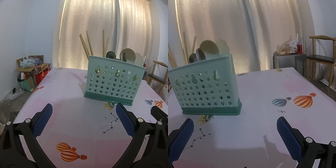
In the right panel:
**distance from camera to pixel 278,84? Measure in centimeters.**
38.8 cm

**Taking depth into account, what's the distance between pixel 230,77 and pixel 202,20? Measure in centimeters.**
160.7 cm

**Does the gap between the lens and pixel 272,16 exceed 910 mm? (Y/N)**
Y

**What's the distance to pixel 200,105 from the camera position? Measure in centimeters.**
24.2 cm

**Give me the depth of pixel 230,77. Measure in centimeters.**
21.3 cm

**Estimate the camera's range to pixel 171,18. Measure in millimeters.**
914 mm

